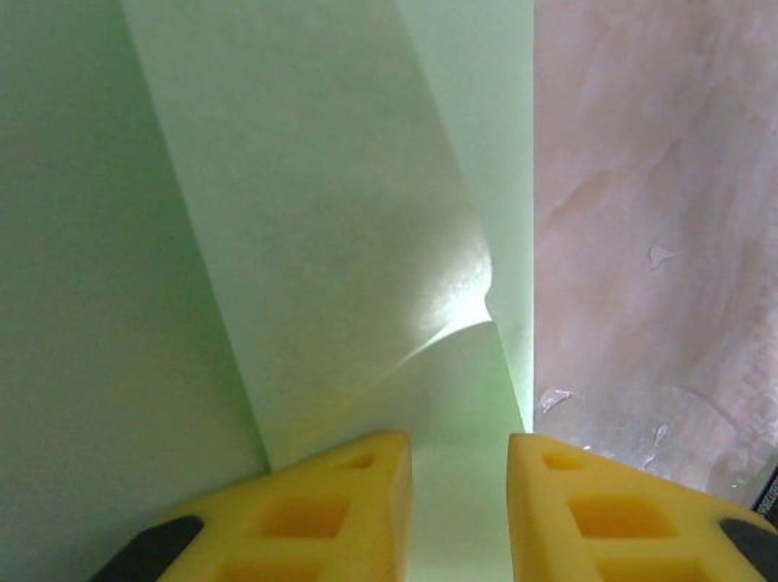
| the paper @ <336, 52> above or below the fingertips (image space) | above |
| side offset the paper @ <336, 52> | 15mm to the left |
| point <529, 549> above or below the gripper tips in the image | below |
